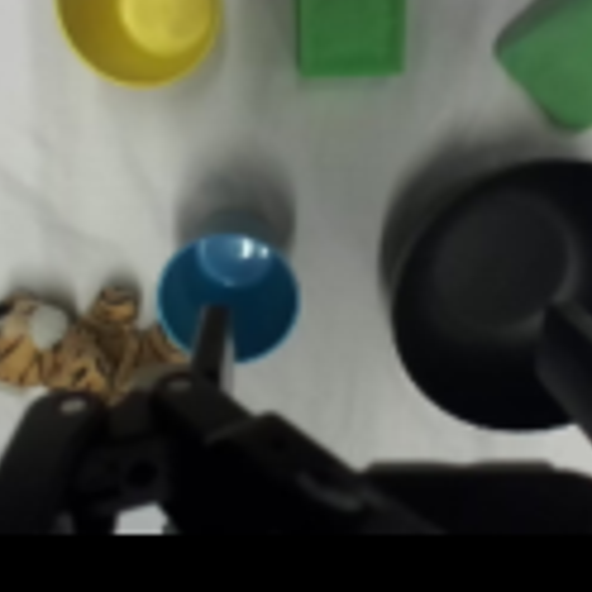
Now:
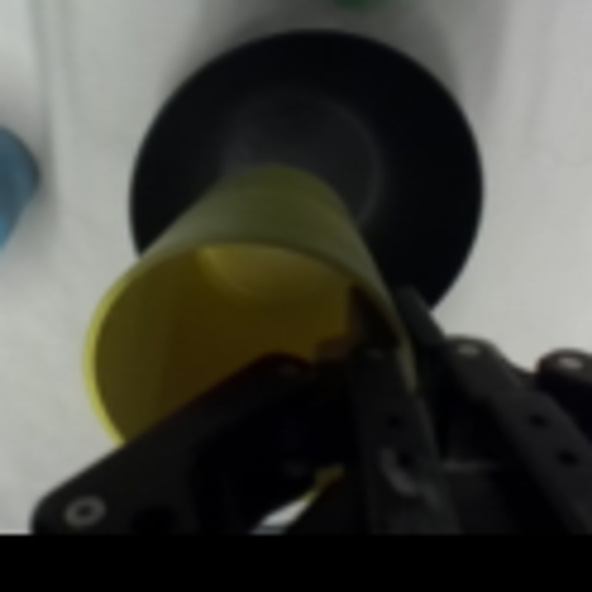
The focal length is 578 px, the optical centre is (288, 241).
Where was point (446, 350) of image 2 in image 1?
on the gripper
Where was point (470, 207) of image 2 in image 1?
out of view
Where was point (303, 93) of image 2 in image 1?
[515, 194]
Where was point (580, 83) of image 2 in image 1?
out of view
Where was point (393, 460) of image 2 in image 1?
on the gripper
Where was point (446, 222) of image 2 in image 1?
out of view
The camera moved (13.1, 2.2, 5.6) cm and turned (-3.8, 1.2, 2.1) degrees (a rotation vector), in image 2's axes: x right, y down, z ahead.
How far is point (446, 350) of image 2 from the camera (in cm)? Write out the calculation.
In image 1: it moves with the camera, so can't triangulate
Depth by eye ≈ 11.8 cm
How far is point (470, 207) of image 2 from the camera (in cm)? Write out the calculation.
In image 1: out of view, so can't triangulate
Depth by eye ≈ 29.7 cm
